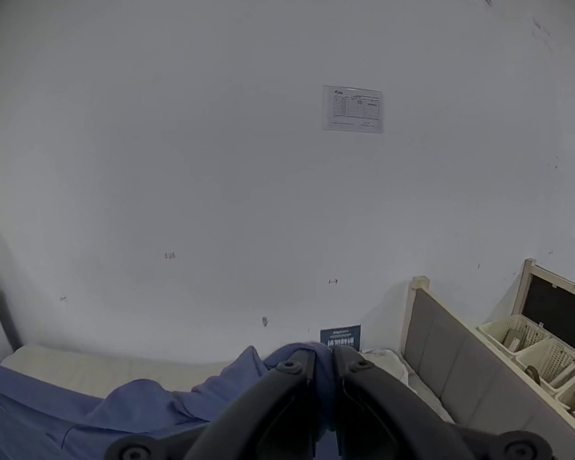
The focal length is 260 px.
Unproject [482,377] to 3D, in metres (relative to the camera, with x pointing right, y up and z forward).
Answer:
(0.485, -0.386, 0.462)

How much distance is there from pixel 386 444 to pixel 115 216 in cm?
106.9

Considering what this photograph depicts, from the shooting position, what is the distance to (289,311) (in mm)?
978

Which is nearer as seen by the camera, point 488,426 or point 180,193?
point 488,426

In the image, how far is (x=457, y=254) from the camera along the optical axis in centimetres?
97.2

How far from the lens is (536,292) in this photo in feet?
3.174

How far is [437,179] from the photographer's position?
89.4cm

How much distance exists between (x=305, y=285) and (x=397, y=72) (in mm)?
885

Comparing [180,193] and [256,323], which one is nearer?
[180,193]

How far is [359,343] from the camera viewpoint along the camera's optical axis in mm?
1030

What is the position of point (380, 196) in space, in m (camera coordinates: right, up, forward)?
(0.337, 0.125, 0.901)

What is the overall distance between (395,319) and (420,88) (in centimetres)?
96.9

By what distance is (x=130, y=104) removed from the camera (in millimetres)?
782

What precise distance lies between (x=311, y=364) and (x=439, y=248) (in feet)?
3.507

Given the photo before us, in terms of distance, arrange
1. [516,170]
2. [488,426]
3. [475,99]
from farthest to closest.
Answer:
1. [516,170]
2. [475,99]
3. [488,426]

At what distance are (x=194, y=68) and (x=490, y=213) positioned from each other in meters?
1.362

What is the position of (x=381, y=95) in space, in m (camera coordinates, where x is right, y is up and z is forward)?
(0.325, 0.494, 0.819)

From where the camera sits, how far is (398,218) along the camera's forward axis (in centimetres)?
92.2

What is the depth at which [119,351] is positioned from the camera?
0.981 m

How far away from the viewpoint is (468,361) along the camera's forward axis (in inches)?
20.95

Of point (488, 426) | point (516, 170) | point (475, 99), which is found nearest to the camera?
point (488, 426)

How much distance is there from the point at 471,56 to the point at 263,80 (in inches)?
35.27
